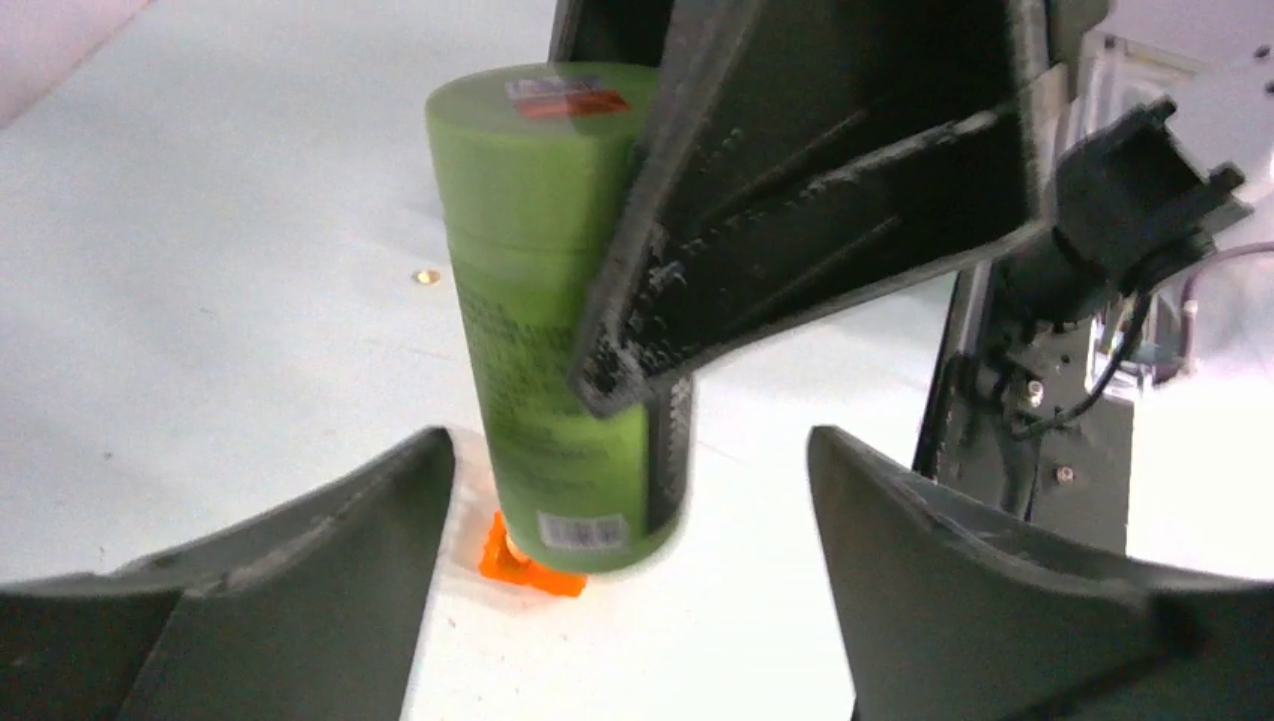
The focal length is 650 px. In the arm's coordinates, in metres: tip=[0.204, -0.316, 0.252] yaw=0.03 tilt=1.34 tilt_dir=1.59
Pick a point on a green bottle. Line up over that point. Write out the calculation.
Green bottle: pixel (549, 301)
Where the gripper would land: (634, 443)
Error right in the picture ≈ -0.015 m
Error up in the picture ≈ 0.007 m
Picture right, in the arm's axes = (cos(yaw), sin(yaw)) = (cos(0.03), sin(0.03)) = (1.000, 0.030)
Picture up, in the arm's axes = (-sin(yaw), cos(yaw)) = (-0.030, 1.000)
Move = error right × picture right + error up × picture up = -0.015 × (1.000, 0.030) + 0.007 × (-0.030, 1.000) = (-0.015, 0.007) m
Goal = tip + move = (0.204, -0.316) + (-0.015, 0.007) = (0.189, -0.309) m
Length of the move = √((-0.015)² + 0.007²) = 0.017 m
Lined up before the move (within 0.02 m)? 0.017 < 0.02, so yes
